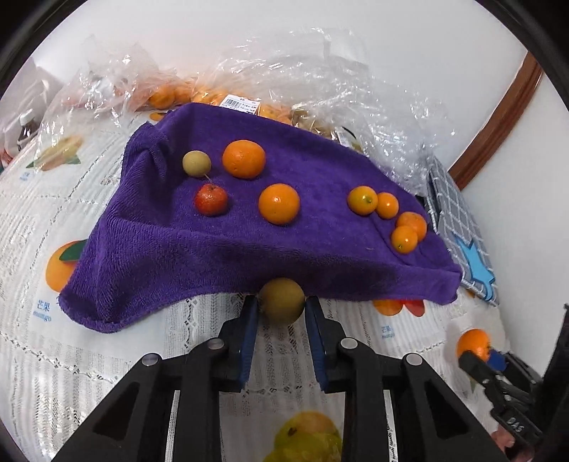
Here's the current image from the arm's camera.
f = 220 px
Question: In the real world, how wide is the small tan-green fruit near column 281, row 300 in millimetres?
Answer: 25 mm.

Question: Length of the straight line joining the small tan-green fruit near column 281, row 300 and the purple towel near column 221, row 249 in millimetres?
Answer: 41 mm.

